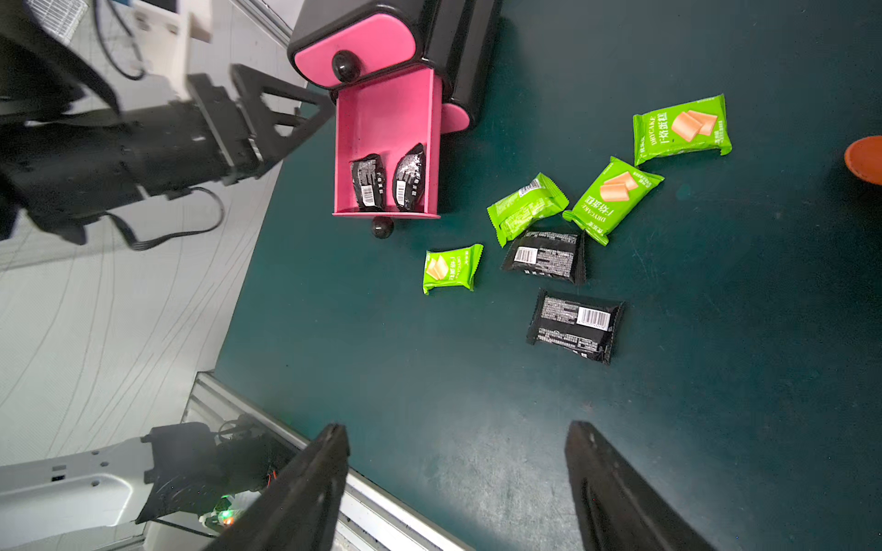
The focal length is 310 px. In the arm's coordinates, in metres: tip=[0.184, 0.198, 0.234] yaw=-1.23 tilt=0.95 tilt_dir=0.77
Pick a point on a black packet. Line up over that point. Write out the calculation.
Black packet: at (574, 322)
Where the gripper would land: (579, 416)
Offset right in the image ≈ 0.008 m
Offset up in the image ≈ 0.078 m
Image right, in the arm's axes = (cos(yaw), sin(yaw)) = (cos(-1.23), sin(-1.23)) = (0.334, -0.942)
Image up, in the arm's axes = (-sin(yaw), cos(yaw)) = (0.942, 0.334)
Move = offset right × image right + offset up × image up = 0.008 × (0.334, -0.942) + 0.078 × (0.942, 0.334) = (0.076, 0.019) m
Target = tip + move = (0.184, 0.198) + (0.076, 0.019) = (0.260, 0.217) m
Length of the move = √(0.076² + 0.019²) = 0.078 m
Already lined up (within 0.02 m)? 0.078 ≥ 0.02, so no
